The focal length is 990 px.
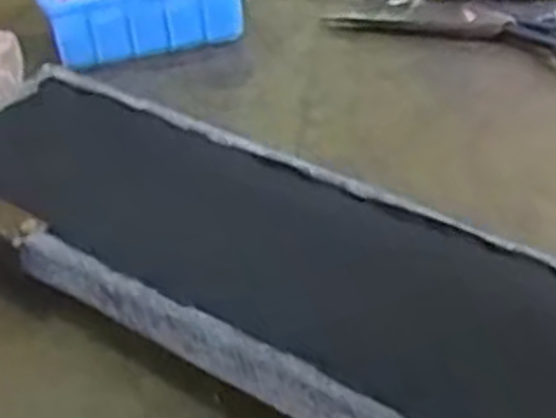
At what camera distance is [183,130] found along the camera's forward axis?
545 millimetres

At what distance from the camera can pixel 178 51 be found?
69.5cm

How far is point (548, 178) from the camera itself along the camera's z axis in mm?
547

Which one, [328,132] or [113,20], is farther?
[113,20]

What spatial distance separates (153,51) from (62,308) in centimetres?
27.2

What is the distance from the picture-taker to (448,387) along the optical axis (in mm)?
381

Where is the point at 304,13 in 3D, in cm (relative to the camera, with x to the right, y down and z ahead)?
(2.0, -14.4, 73.0)

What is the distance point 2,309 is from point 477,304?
0.232 metres

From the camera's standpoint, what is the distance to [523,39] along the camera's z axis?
667 mm

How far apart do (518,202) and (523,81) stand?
132 millimetres

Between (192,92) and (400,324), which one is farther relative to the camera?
(192,92)

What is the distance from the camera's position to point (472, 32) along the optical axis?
0.680 meters

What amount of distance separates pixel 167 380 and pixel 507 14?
39.3cm

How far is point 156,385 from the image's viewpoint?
0.433 m

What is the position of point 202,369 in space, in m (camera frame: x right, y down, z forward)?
(-0.033, 0.069, 0.426)

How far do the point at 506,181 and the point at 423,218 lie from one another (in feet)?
0.358

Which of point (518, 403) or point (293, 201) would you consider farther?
point (293, 201)

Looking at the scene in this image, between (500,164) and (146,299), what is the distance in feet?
0.769

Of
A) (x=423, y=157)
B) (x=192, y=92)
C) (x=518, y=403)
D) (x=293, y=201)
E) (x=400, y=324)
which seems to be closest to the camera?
(x=518, y=403)

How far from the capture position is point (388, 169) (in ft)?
1.833

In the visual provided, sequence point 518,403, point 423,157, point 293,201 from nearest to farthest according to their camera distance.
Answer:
point 518,403, point 293,201, point 423,157

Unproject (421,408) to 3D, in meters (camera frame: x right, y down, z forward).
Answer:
(0.055, 0.076, 0.373)

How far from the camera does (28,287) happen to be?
0.492 meters
